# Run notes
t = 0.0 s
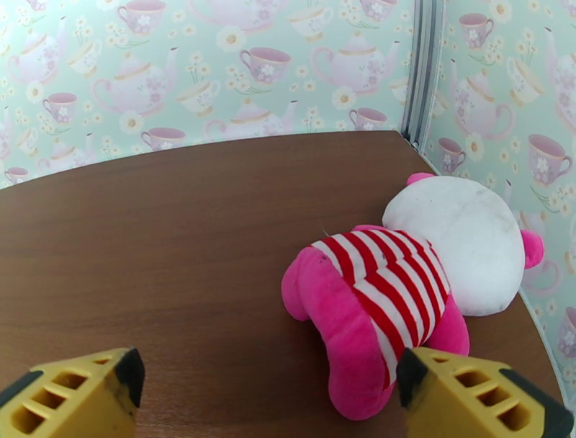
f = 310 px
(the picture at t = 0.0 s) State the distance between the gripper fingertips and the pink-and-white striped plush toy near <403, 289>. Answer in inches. roughly 3.2 inches
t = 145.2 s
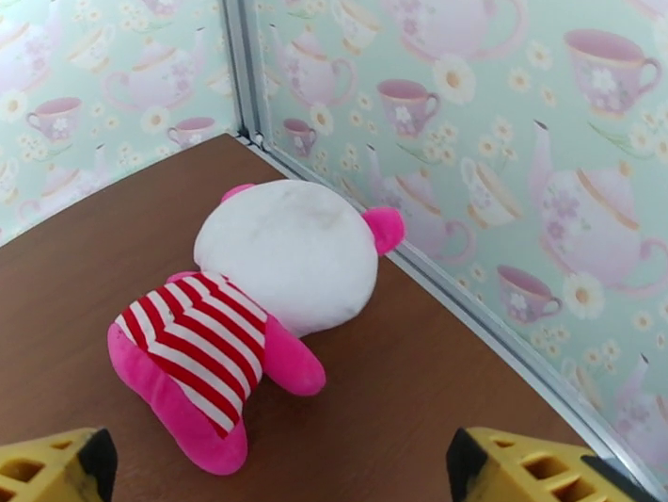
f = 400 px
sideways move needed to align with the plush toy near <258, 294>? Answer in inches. left 0.8 inches
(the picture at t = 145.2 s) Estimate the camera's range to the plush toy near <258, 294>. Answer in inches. roughly 8.8 inches
